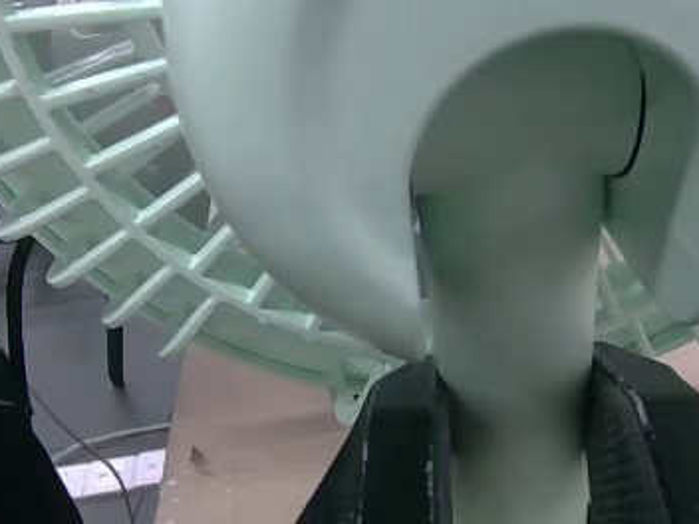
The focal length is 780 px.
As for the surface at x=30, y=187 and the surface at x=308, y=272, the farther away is the surface at x=30, y=187.
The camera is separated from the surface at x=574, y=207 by 68 mm.
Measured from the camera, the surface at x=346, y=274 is 61 mm away.
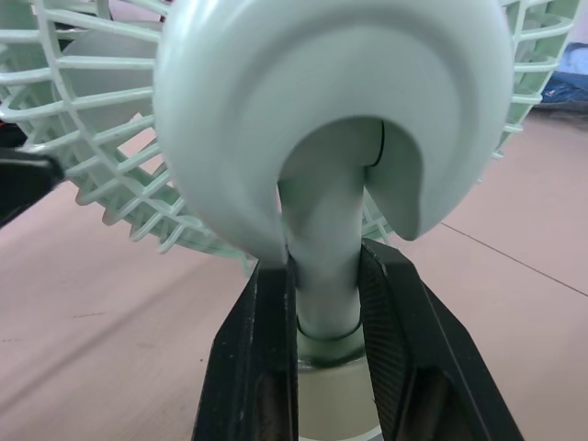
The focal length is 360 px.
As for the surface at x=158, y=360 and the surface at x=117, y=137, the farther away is the surface at x=158, y=360.
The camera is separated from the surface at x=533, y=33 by 83 mm.
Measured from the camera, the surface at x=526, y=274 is 237 mm away.
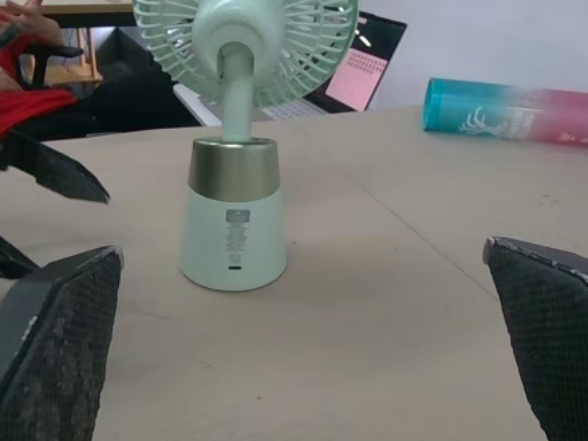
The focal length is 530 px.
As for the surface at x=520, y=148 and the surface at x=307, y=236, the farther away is the surface at x=520, y=148.
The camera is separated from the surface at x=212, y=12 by 287 mm.
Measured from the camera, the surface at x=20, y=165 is 340 mm away.
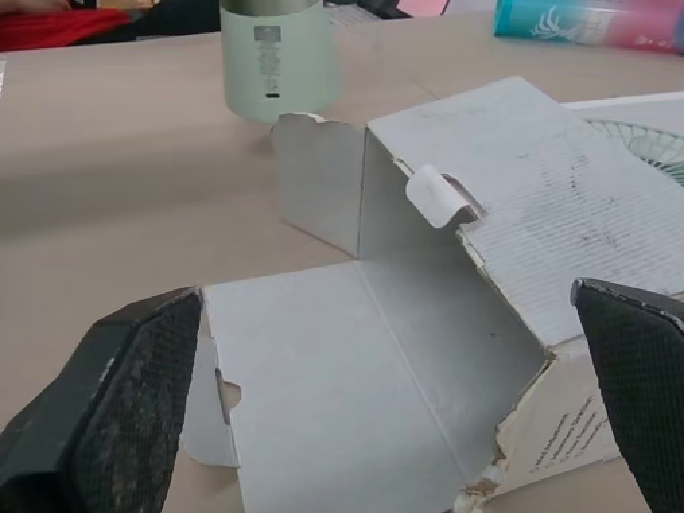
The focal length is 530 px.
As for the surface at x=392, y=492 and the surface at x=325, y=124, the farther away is the surface at x=325, y=124.
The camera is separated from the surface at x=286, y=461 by 213 mm.
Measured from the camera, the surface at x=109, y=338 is 73 mm away.
